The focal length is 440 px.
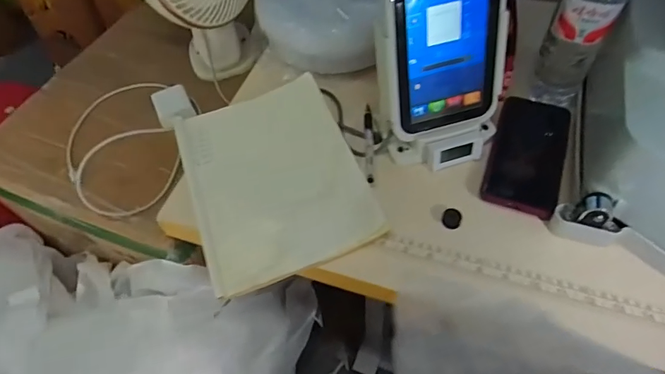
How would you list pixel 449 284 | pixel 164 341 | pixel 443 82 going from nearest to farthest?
pixel 449 284, pixel 443 82, pixel 164 341

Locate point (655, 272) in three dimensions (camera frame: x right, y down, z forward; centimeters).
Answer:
(31.2, 8.2, 42.7)

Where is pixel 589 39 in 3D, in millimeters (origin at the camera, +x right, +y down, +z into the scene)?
(276, -159, 474)

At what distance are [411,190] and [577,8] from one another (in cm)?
25.2

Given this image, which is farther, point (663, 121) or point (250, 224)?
point (663, 121)

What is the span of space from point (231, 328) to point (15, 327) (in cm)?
30.6

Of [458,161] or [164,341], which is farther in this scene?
[164,341]

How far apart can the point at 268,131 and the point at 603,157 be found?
369mm

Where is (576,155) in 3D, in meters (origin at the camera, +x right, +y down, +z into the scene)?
(0.274, -0.035, 0.495)

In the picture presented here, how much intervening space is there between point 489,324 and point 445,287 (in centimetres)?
5.1

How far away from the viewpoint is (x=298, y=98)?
1.860ft

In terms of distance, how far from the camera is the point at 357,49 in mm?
586

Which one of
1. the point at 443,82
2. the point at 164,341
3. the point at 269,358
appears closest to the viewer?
the point at 443,82

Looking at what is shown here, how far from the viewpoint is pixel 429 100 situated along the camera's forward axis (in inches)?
19.24

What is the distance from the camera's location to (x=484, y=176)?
19.74 inches

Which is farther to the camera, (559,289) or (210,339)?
(210,339)

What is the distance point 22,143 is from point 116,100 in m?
0.153

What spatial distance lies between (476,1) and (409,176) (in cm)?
19.6

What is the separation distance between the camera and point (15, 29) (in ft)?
6.596

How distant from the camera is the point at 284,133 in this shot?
1.813 ft

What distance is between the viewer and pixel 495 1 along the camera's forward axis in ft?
1.456

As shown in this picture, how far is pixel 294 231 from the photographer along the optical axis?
18.94 inches

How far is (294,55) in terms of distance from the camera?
606 mm
